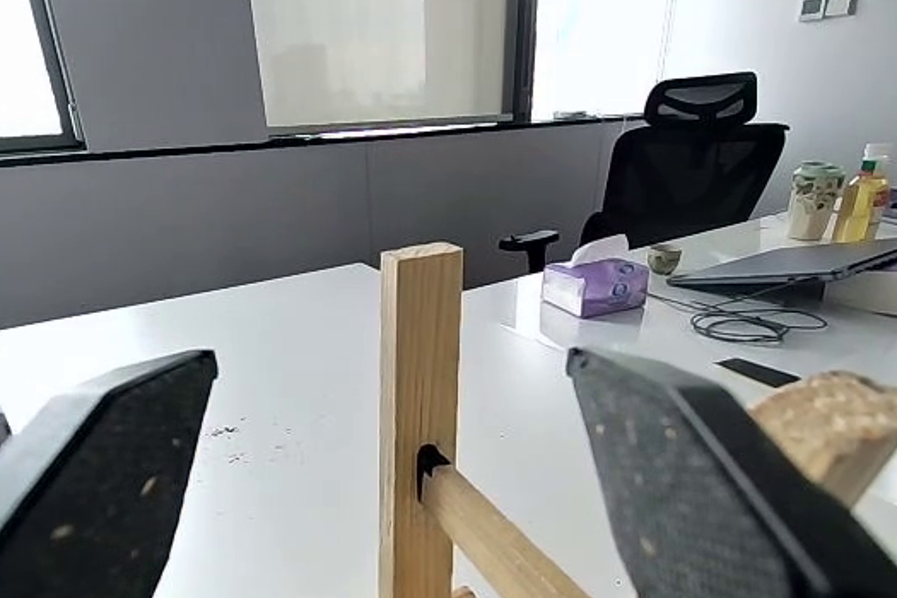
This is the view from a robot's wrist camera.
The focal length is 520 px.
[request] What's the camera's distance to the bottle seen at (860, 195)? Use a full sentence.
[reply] The bottle seen at (860, 195) lies at roughly 920mm from the camera.
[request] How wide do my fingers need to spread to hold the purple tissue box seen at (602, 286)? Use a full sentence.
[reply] Width-wise, the purple tissue box seen at (602, 286) comes in at 77mm.
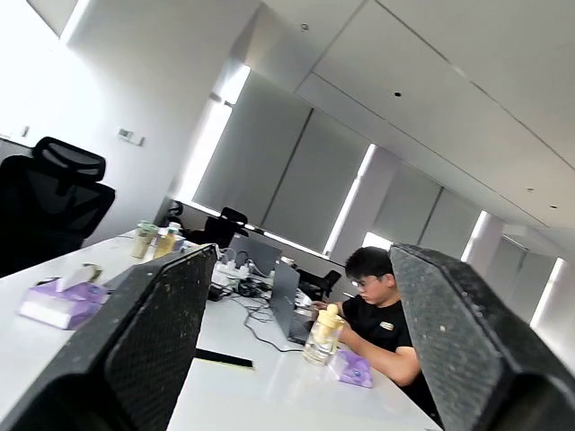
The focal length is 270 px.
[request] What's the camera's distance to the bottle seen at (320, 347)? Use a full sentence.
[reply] The bottle seen at (320, 347) lies at roughly 834mm from the camera.
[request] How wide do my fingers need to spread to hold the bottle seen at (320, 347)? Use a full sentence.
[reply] Width-wise, the bottle seen at (320, 347) comes in at 82mm.
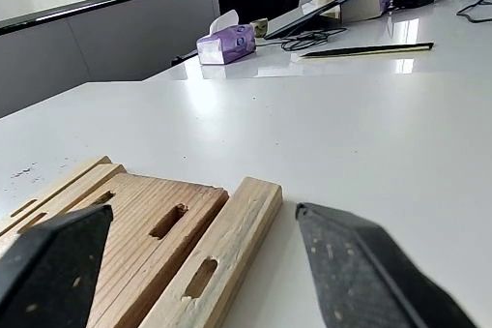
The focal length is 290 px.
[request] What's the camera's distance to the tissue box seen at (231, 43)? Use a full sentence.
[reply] The tissue box seen at (231, 43) lies at roughly 700mm from the camera.
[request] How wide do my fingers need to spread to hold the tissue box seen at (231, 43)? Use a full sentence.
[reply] Width-wise, the tissue box seen at (231, 43) comes in at 75mm.
